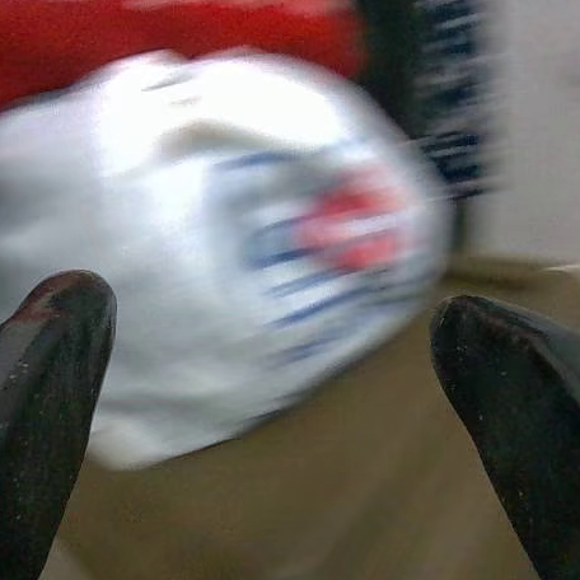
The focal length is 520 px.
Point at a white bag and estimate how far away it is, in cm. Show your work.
Pixel: (261, 220)
Opposite edges: (92, 76), (267, 413)
Size in pixels = √((267 - 92)² + (413 - 76)²) = 380 px
Physical size ≈ 22.6 cm
Depth = focal length · physical size / size in pixels = 520 · 22.6 / 380 = 30.9 cm
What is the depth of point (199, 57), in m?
0.35
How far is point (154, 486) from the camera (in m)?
0.29
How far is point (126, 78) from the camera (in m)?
0.32
